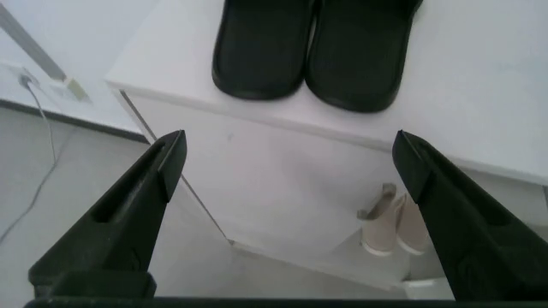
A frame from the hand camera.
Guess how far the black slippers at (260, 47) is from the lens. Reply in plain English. Seen from the camera, the black slippers at (260, 47) lie at a depth of 0.243 m.
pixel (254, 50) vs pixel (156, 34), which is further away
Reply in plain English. Of pixel (254, 50) and pixel (156, 34), the more distant from the viewpoint is pixel (156, 34).
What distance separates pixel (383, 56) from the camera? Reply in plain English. The z-distance from the camera to pixel (383, 56) is 0.235 m.
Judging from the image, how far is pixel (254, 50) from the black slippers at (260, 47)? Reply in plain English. From pixel (254, 50) to the black slippers at (260, 47) it is 0.006 m.
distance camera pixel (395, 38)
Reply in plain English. From where the picture was taken, pixel (395, 38) is about 0.238 m away.
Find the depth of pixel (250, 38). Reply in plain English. Pixel (250, 38) is at a depth of 0.245 m.
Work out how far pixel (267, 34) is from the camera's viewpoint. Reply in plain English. The picture puts pixel (267, 34) at a depth of 0.245 m.
